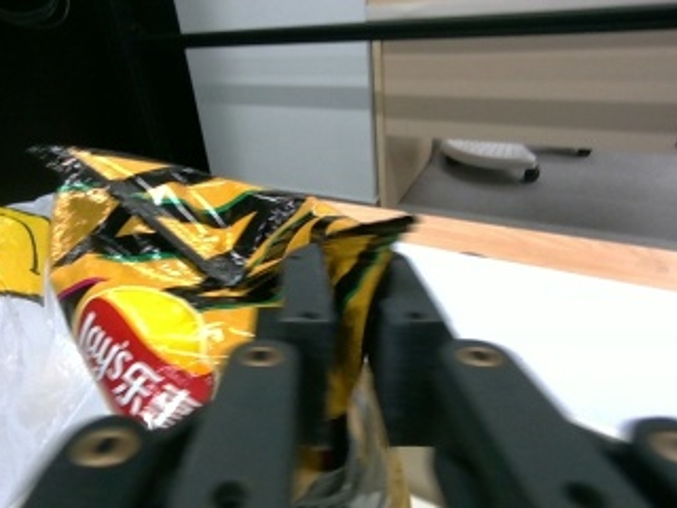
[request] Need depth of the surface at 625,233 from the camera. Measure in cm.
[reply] 150.1 centimetres
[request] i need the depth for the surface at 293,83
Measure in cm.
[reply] 154.5 centimetres
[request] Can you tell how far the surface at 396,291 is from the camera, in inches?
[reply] 3.5 inches
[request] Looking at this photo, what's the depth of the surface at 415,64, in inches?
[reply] 54.7 inches
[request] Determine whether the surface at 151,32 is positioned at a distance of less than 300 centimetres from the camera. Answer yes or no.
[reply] Yes
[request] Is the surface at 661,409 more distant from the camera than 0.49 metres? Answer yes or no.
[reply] No
